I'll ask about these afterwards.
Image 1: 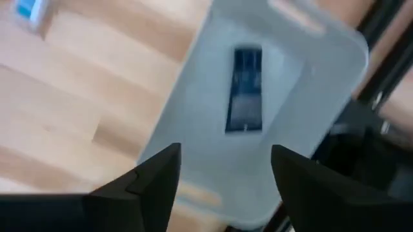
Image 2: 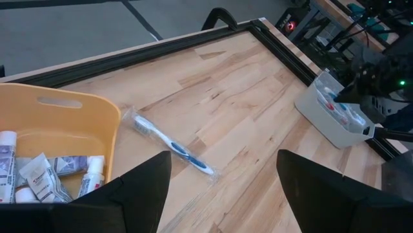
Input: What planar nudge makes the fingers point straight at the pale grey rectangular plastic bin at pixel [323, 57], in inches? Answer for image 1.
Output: right 4.1, up 1.5
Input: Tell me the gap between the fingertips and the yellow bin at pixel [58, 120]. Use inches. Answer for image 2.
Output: 10.7
